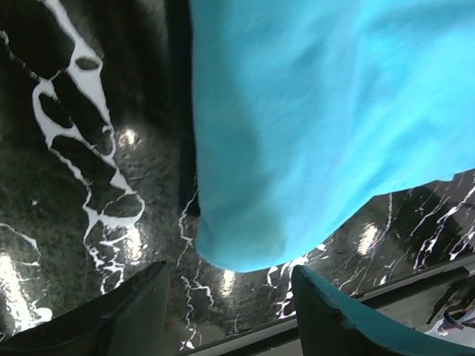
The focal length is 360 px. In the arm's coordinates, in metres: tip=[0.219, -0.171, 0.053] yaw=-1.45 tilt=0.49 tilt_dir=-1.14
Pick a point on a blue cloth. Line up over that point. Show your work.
Blue cloth: pixel (332, 105)
Where the gripper would land: (213, 245)
Offset right in the picture ≈ 0.047 m
Offset up in the picture ≈ 0.060 m
Picture right, in the arm's axes = (cos(yaw), sin(yaw)) = (cos(-1.45), sin(-1.45)) = (0.121, -0.993)
Picture up, in the arm's axes = (-sin(yaw), cos(yaw)) = (0.993, 0.121)
Move = offset right × picture right + offset up × picture up = 0.047 × (0.121, -0.993) + 0.060 × (0.993, 0.121) = (0.065, -0.039) m
Goal = tip + move = (0.219, -0.171) + (0.065, -0.039) = (0.284, -0.210) m
Length of the move = √(0.065² + (-0.039)²) = 0.076 m
Lined up to begin with (within 0.02 m)? 0.076 ≥ 0.02, so no
